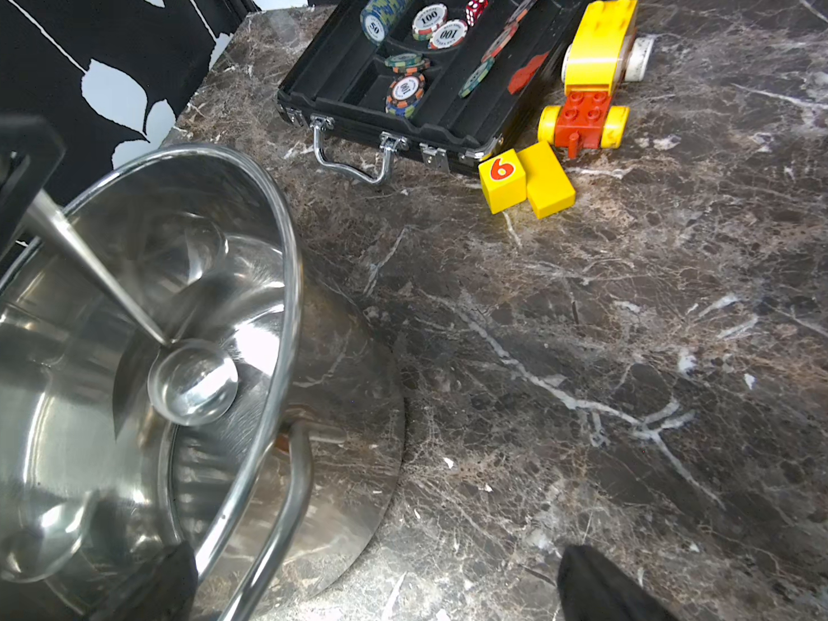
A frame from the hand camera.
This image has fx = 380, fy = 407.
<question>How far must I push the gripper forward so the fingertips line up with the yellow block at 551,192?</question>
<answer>25.0 cm</answer>
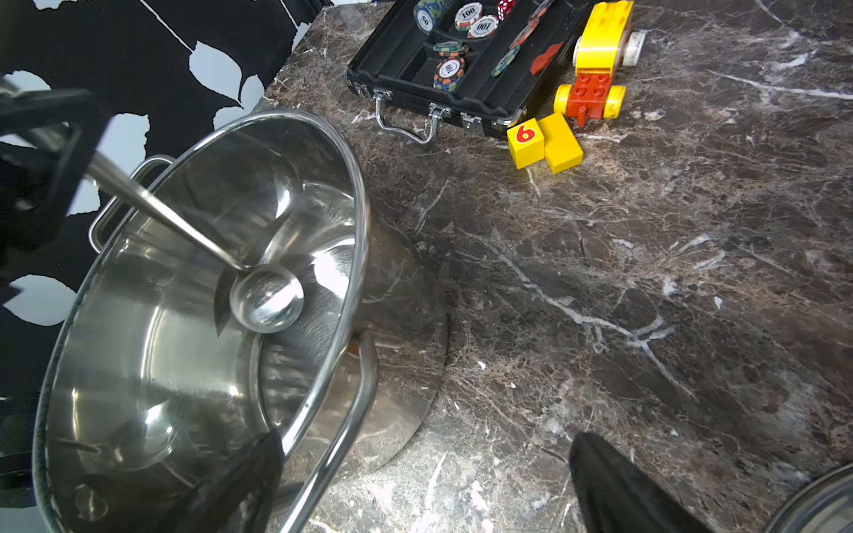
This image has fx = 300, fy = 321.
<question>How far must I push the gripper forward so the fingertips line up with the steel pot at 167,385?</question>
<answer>13.2 cm</answer>
